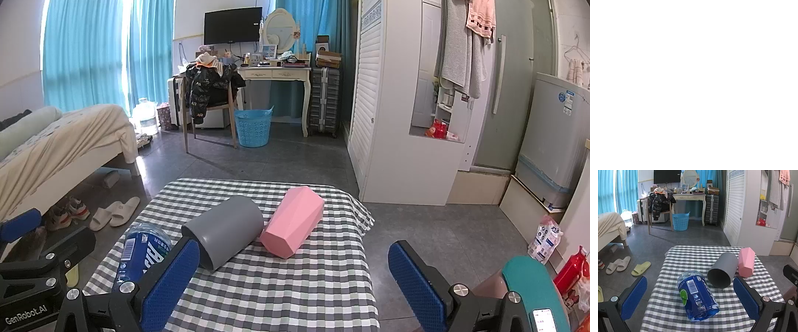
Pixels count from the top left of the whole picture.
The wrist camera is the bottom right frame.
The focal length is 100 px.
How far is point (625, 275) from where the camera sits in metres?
0.887

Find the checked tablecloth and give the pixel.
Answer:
(677, 325)

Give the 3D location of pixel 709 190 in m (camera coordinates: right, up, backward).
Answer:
(0.266, 1.273, -1.933)

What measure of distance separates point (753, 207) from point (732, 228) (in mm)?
522

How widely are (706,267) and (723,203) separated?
2.128 metres

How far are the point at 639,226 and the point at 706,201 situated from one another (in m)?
1.646

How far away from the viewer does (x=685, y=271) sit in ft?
1.087

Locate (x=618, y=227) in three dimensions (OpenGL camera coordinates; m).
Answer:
(-1.097, 0.316, -1.111)

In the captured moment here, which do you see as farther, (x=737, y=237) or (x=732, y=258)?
(x=737, y=237)

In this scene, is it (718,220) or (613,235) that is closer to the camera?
(613,235)

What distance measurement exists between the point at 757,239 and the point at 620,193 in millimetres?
3810

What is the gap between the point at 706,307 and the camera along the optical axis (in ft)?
0.546

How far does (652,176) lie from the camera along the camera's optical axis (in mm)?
2029

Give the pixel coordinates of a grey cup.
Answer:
[722,272]

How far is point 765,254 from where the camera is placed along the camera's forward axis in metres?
1.335

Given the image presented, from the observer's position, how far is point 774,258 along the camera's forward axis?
1281mm

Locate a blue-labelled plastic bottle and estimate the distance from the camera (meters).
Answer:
[698, 296], 0.186 meters

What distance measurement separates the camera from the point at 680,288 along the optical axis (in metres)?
0.221

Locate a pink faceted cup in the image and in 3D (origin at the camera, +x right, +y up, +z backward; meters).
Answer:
(746,264), at (0.151, -0.042, -0.298)

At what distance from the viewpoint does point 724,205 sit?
79.75 inches

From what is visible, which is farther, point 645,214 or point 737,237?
point 645,214
